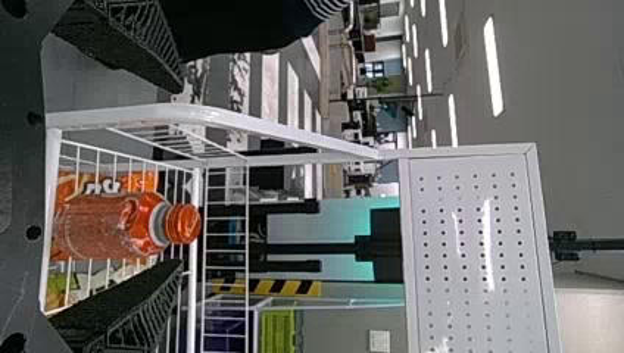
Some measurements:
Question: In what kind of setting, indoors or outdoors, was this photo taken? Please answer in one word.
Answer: Indoors

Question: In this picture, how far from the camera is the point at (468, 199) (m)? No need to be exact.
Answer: It's 0.5 meters away.

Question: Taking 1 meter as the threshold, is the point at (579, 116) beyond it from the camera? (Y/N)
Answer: Y

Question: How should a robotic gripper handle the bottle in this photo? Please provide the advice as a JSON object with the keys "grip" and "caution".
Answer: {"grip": "Close the jaws evenly around the body of the bottle", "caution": "Avoid squeezing too hard, and keep clear of the wires while lifting"}

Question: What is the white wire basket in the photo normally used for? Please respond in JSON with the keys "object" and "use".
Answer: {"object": "white wire basket", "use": "holding and displaying or storing items"}

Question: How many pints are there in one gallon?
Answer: Eight pints

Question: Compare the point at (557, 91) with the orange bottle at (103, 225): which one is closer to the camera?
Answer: It's the orange bottle at (103, 225).

